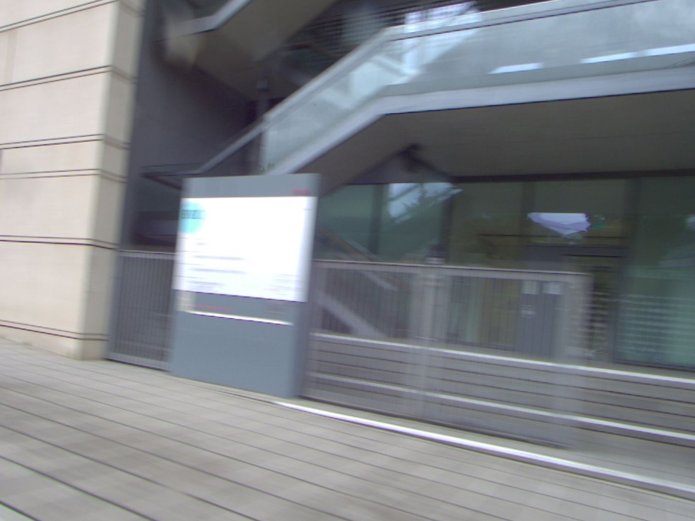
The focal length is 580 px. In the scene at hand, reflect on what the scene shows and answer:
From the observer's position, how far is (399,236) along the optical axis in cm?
1466

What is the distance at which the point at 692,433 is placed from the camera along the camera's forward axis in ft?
26.8

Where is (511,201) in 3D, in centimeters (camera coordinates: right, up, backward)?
(382, 130, -1433)

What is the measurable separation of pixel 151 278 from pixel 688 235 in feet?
33.9

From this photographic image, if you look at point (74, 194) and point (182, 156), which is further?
point (182, 156)

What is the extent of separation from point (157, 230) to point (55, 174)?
2.55 m

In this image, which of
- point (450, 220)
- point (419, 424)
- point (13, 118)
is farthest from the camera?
point (450, 220)

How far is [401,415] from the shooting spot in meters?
7.86

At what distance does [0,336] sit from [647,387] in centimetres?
1134

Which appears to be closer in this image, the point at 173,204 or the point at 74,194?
the point at 74,194

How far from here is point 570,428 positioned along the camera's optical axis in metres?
8.46

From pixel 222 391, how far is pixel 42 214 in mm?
5277

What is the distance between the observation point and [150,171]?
13.6 metres

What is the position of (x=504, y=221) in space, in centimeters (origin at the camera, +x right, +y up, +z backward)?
(379, 89, -1477)

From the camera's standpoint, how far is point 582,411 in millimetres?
8815

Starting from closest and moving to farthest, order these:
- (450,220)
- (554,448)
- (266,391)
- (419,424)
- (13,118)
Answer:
(554,448), (419,424), (266,391), (13,118), (450,220)

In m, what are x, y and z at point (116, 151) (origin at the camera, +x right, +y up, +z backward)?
(-4.22, 1.91, -10.38)

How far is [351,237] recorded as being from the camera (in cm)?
1735

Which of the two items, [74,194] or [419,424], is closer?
[419,424]

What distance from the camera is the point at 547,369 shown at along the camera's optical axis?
992 cm

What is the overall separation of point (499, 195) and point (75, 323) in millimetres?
9947

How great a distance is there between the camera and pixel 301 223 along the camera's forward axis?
8.40 meters

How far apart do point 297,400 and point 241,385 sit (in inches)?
37.4
